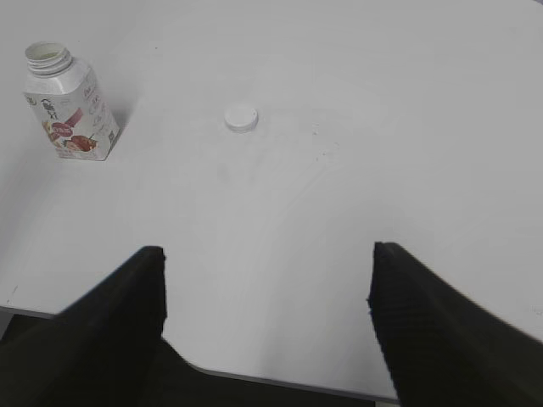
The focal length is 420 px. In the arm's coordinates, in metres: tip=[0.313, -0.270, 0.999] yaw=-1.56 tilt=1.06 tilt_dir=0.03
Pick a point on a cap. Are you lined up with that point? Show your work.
Cap: pixel (241, 118)
Going straight down, the gripper lands: below the image
Gap right in the image ≈ -0.033 m
Gap up in the image ≈ 0.303 m
Image right, in the arm's axes = (cos(yaw), sin(yaw)) = (cos(-1.56), sin(-1.56)) = (0.011, -1.000)
Image up, in the arm's axes = (-sin(yaw), cos(yaw)) = (1.000, 0.011)
Move = gap right * image right + gap up * image up = -0.033 * (0.011, -1.000) + 0.303 * (1.000, 0.011) = (0.303, 0.036) m
Target = tip + move = (0.313, -0.270) + (0.303, 0.036) = (0.616, -0.234) m
Length of the move = sqrt(0.303^2 + 0.036^2) = 0.305 m
Lined up (within 0.02 m)? 0.305 >= 0.02, so no
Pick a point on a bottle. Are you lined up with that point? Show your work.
Bottle: pixel (68, 105)
Going straight down, the gripper lands: below the image
Gap right in the image ≈ -0.192 m
Gap up in the image ≈ 0.254 m
Image right, in the arm's axes = (cos(yaw), sin(yaw)) = (cos(-1.56), sin(-1.56)) = (0.011, -1.000)
Image up, in the arm's axes = (-sin(yaw), cos(yaw)) = (1.000, 0.011)
Move = gap right * image right + gap up * image up = -0.192 * (0.011, -1.000) + 0.254 * (1.000, 0.011) = (0.252, 0.195) m
Target = tip + move = (0.313, -0.270) + (0.252, 0.195) = (0.565, -0.075) m
Length of the move = sqrt(0.252^2 + 0.195^2) = 0.319 m
Lined up (within 0.02 m)? 0.319 >= 0.02, so no
